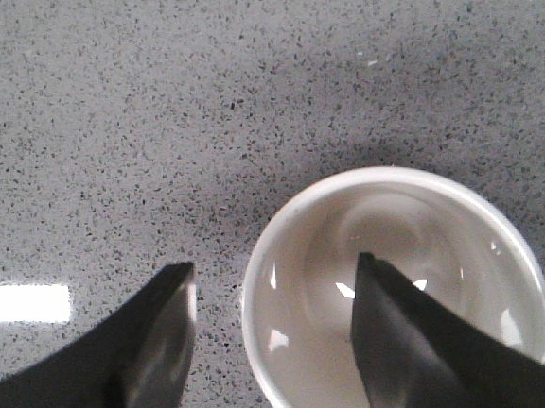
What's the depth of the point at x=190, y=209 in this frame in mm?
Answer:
255
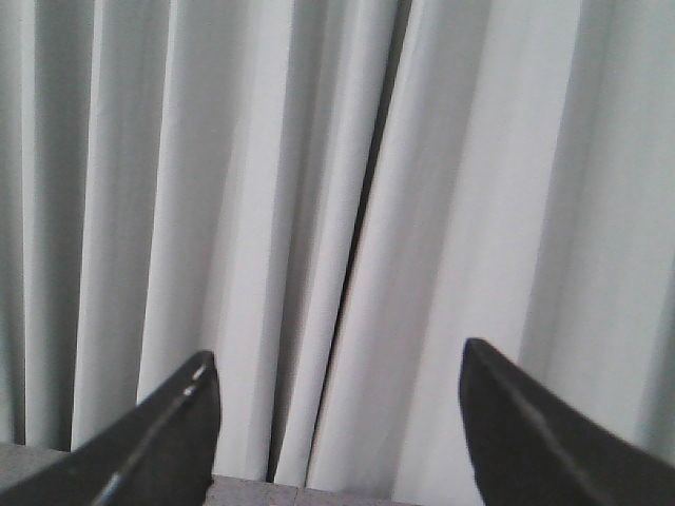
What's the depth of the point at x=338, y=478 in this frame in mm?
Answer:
682
